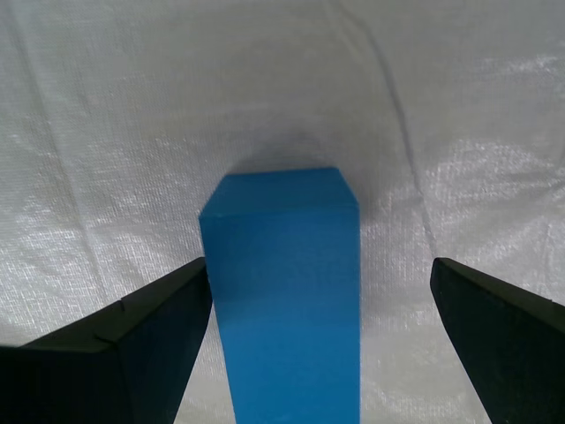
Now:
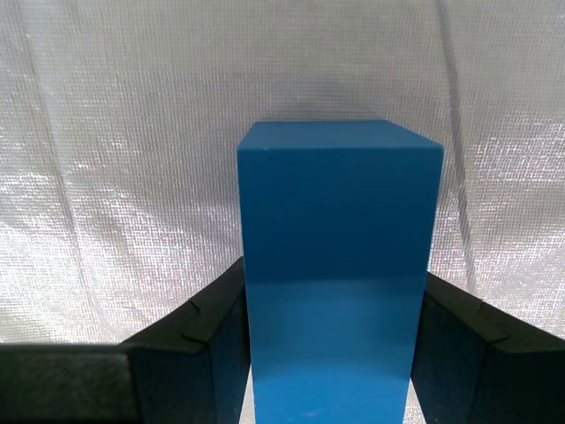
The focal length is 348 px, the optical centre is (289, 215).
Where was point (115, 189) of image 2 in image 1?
[129, 236]
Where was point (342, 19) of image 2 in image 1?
[302, 83]
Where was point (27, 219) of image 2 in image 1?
[59, 267]
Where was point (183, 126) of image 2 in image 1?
[180, 180]
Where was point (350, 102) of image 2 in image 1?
[317, 147]
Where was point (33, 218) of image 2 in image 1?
[64, 266]
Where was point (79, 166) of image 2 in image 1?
[97, 220]
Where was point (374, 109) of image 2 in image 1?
[339, 150]
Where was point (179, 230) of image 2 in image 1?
hidden
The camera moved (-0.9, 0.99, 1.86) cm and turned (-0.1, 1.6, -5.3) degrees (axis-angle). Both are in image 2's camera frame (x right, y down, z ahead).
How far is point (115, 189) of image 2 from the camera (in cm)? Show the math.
In image 1: (129, 236)
Lens distortion: small
Corrected for the turn = (129, 236) rotated by (0.1, -1.6, 5.3) degrees = (116, 220)
Parallax in y = 220 - 189 = 31 px
Pixels from centre = 220 - 215 = 5 px
Depth = (focal length * move down - pixels from centre * move ahead) / parallax = (348 * 0.99 - 5 * 1.86) / 31 = (344.52 - 9.3) / 31 = 335.22 / 31 = 10.8 cm
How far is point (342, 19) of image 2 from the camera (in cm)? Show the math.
In image 1: (302, 83)
Lens distortion: small
Corrected for the turn = (302, 83) rotated by (0.1, -1.6, 5.3) degrees = (304, 84)
Parallax in y = 84 - 19 = 65 px
Pixels from centre = 84 - 215 = -131 px
Depth = (focal length * move down - pixels from centre * move ahead) / parallax = (348 * 0.99 - (-131) * 1.86) / 65 = (344.52 - (-243.66)) / 65 = 588.18 / 65 = 9.0 cm
